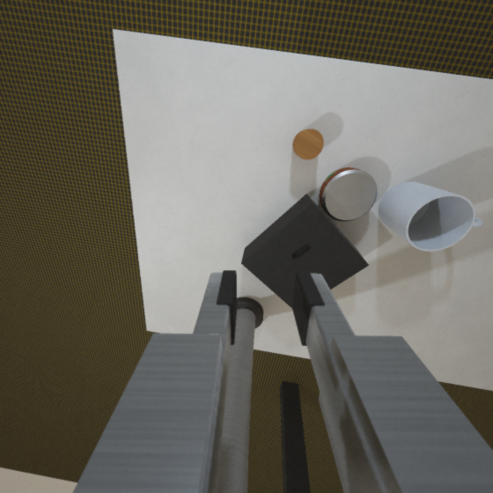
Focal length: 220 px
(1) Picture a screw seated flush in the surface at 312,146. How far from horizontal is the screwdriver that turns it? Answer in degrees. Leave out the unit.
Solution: 90
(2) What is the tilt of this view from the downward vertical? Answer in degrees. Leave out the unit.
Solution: 27
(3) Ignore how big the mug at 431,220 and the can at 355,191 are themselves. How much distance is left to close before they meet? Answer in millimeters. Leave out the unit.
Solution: 23
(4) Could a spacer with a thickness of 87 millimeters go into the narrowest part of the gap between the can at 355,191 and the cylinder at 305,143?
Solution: no
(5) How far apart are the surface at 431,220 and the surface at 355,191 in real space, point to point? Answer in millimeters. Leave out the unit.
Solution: 142
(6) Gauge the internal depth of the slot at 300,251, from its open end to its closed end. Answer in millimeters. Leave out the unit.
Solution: 7
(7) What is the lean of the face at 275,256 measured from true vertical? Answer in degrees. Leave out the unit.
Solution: 90
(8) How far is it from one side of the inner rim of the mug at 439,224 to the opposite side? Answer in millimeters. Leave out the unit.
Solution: 78
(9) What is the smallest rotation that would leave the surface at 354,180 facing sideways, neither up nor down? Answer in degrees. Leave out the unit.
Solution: 90
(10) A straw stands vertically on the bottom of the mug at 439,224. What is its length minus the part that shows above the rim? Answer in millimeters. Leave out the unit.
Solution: 89
